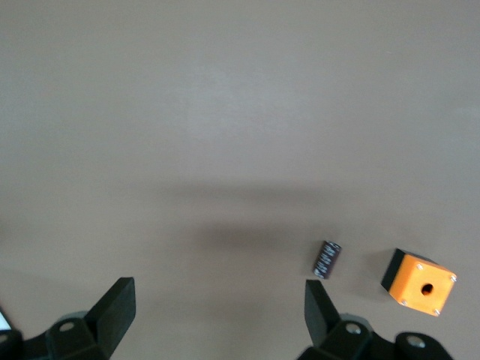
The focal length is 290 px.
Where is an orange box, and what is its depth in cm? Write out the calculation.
Position in the image: (420, 282)
Opposite edges: (406, 306), (428, 260)
Apparent span = sqrt((428 - 406)^2 + (306 - 260)^2) = 51 px
Physical span: about 8.4 cm
Distance from the camera = focal length * physical span / apparent span = 290 * 8.4 / 51 = 47.8 cm
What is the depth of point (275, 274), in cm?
52.8
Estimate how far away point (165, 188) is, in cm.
50.4
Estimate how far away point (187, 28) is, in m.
0.467
